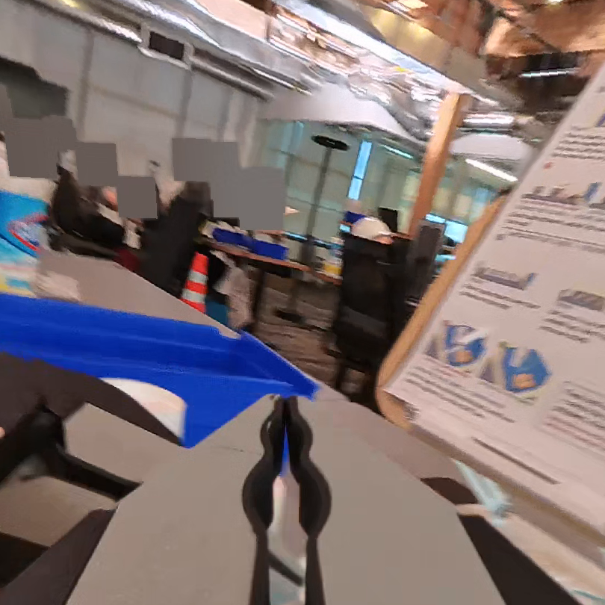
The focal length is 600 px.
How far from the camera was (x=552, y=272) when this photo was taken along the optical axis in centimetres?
50.9

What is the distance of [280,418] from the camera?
122 millimetres

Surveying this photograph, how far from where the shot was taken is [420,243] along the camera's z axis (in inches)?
105.04

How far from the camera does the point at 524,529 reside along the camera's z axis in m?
0.586

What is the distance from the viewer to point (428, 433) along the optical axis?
48.9 centimetres

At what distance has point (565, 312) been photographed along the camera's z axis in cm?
48.0

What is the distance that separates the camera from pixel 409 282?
260.9 cm

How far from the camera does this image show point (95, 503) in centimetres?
18.0
